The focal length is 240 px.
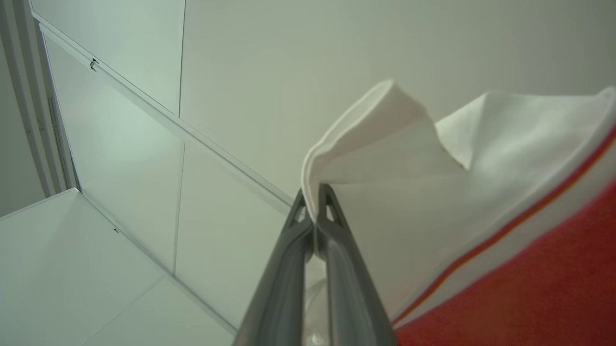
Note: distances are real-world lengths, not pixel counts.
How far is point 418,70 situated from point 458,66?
49 millimetres

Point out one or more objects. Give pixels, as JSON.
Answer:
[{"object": "white sleeve", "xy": [423, 182]}]

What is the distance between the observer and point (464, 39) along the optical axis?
1.011ft

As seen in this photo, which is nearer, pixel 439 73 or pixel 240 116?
pixel 439 73

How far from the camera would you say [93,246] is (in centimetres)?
94.0

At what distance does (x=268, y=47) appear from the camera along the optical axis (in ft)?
1.403

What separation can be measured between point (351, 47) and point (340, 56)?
0.022 metres

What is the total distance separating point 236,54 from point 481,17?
15.43 inches

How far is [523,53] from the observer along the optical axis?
28.9 centimetres

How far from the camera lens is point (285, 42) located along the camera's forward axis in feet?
1.355

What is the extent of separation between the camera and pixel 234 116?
0.502 meters

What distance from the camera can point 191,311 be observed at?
0.910 meters

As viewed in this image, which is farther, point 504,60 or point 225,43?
point 225,43

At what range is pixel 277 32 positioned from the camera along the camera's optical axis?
0.412m

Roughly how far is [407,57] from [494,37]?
0.347 feet

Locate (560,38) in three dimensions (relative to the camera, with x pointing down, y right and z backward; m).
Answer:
(-0.158, 0.302, -0.268)

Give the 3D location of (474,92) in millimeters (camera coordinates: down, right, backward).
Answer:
(-107, 227, -321)

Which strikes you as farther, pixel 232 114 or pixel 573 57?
pixel 232 114
